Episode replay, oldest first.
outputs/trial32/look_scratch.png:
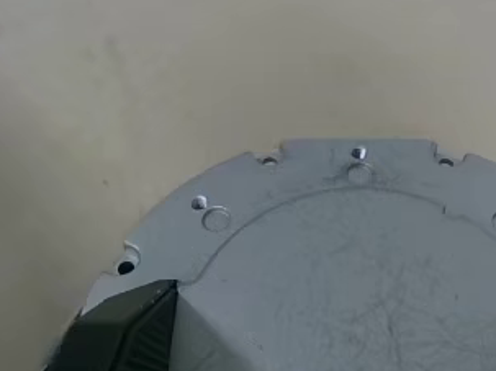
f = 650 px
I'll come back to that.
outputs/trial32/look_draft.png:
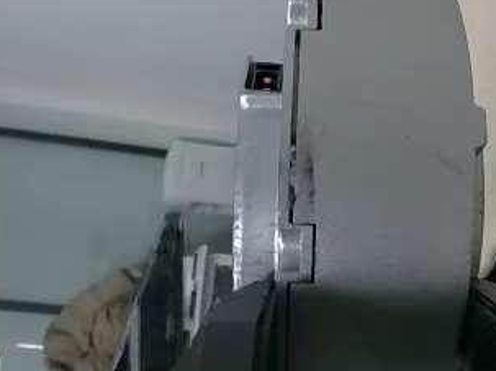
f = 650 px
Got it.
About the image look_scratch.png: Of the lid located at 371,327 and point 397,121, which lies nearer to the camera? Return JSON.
{"estimate": "lid located at 371,327"}
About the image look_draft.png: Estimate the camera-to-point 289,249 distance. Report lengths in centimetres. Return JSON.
{"estimate_cm": 8.7}
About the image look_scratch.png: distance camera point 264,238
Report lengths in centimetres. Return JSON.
{"estimate_cm": 10.3}
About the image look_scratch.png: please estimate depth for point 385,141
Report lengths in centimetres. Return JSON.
{"estimate_cm": 11.8}
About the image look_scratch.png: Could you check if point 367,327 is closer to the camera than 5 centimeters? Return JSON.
{"estimate": false}
